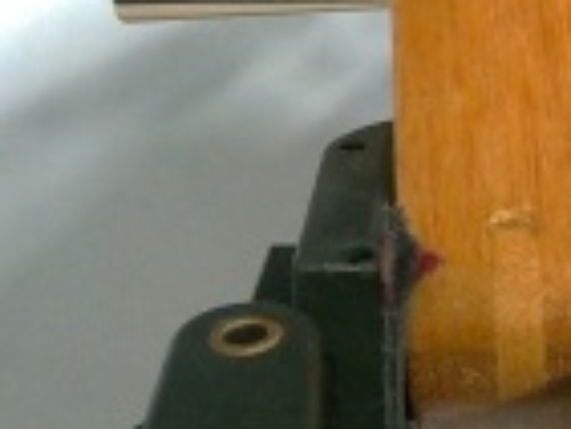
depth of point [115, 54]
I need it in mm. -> 260 millimetres.
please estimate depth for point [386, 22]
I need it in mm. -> 307 millimetres.
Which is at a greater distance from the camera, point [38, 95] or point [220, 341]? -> Point [38, 95].
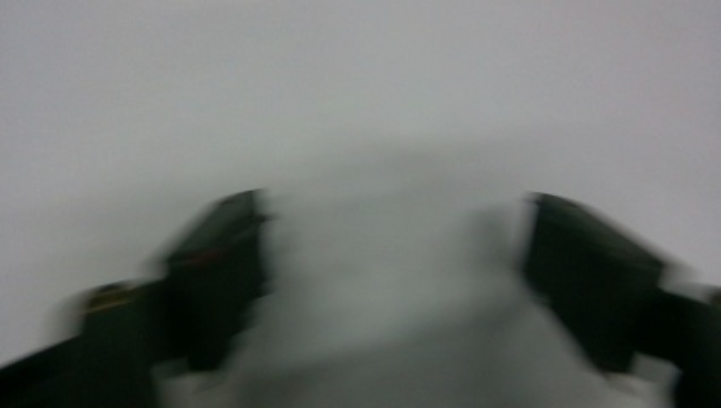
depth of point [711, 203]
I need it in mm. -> 126 millimetres.
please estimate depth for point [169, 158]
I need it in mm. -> 126 millimetres.
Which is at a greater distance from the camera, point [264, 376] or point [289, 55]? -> Point [289, 55].
